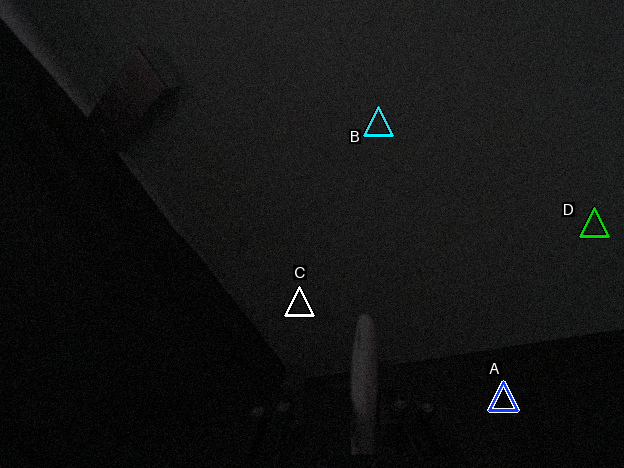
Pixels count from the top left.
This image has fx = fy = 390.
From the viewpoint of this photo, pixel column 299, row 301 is 0.88 meters away.
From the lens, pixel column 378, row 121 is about 0.61 meters away.
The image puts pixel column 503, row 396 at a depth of 0.30 meters.
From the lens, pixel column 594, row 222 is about 0.55 meters away.
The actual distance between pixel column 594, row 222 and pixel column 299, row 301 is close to 0.57 meters.
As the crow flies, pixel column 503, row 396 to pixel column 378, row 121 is 0.44 meters.
